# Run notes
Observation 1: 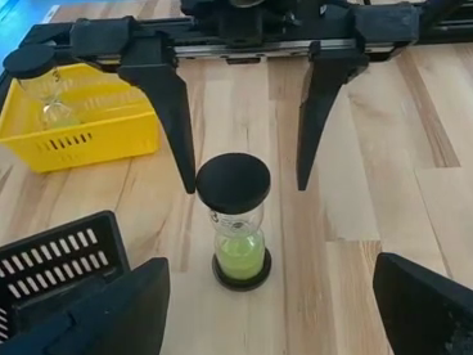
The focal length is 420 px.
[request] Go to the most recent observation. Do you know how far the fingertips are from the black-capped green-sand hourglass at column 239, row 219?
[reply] ~14.7 centimeters
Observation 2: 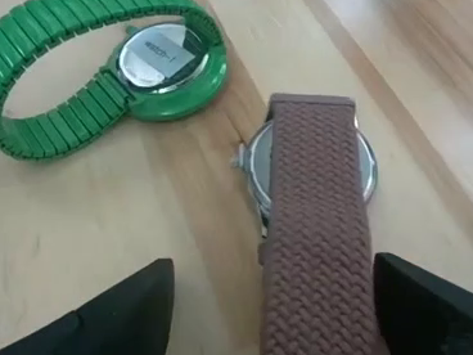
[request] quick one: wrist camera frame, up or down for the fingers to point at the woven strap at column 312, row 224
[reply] up
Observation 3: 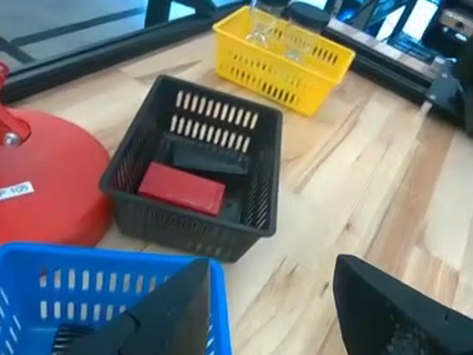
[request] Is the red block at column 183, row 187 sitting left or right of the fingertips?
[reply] left
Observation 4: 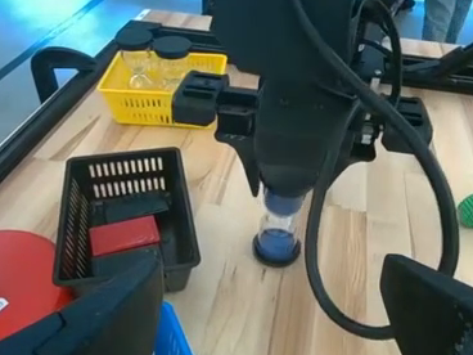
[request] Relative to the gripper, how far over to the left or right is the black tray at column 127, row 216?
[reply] 12.1 centimeters to the left
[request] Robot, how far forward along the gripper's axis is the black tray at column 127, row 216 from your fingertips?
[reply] ~28.5 centimeters
